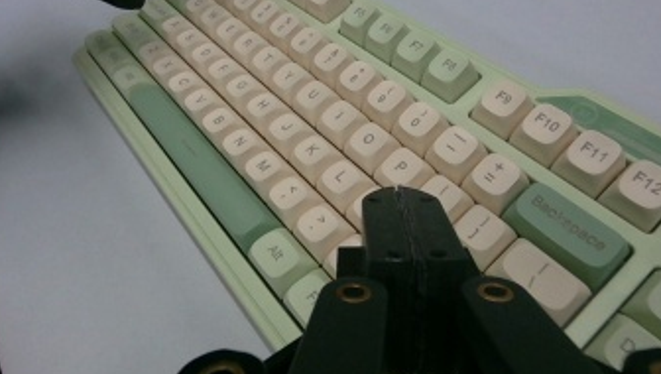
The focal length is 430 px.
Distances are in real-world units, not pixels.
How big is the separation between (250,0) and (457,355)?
0.22 metres

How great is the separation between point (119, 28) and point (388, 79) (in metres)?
0.17

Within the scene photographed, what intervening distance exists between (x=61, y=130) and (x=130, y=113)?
73 millimetres

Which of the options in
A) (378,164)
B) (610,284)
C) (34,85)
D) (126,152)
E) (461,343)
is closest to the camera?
(461,343)

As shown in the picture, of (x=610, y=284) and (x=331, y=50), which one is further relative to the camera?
(x=331, y=50)

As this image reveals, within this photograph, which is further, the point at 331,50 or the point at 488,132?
the point at 331,50

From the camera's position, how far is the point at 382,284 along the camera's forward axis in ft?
0.23

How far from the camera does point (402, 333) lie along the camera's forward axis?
7.4 cm

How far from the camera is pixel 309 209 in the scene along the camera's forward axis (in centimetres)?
16.1

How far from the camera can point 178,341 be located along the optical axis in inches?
6.93

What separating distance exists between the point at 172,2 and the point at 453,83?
0.19m

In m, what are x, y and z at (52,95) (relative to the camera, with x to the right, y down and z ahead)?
(-0.179, -0.059, 0.289)

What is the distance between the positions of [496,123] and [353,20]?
0.293 feet

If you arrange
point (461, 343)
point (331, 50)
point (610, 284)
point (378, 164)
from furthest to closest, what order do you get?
point (331, 50) → point (378, 164) → point (610, 284) → point (461, 343)

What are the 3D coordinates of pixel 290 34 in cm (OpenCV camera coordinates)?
(-2.0, -7.6, 21.6)

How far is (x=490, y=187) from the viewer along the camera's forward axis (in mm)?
144

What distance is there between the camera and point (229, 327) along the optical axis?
0.17 m

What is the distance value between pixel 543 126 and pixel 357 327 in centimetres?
12.2

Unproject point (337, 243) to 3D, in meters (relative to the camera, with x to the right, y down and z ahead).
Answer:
(0.003, 0.020, 0.152)

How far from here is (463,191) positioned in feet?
0.49

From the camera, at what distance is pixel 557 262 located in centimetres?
13.0

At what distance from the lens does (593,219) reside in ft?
0.42

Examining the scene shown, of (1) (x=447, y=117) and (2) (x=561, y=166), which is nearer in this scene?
(2) (x=561, y=166)
